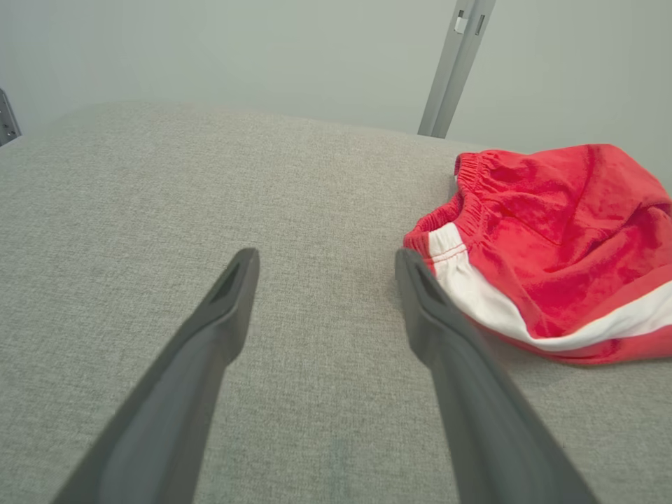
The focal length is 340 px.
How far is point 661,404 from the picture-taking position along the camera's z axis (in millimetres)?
194

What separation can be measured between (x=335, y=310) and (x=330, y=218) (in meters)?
0.084

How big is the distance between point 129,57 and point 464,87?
0.665 metres

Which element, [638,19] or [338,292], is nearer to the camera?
[338,292]

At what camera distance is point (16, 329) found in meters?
0.162

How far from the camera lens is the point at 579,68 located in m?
0.692

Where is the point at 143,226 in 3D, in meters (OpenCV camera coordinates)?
(-0.130, -0.017, 0.226)

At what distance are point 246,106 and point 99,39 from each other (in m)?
0.293

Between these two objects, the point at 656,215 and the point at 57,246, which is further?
the point at 656,215

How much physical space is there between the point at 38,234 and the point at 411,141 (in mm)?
370

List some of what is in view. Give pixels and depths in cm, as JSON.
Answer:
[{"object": "shorts", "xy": [568, 238], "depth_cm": 26.4}]

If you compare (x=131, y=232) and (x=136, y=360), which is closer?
(x=136, y=360)

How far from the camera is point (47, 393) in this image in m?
0.145

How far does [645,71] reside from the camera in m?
0.699

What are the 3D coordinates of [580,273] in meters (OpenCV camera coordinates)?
(0.153, 0.014, 0.223)

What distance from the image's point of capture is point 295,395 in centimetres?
16.6

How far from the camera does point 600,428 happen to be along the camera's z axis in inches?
7.09

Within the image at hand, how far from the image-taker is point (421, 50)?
25.80 inches
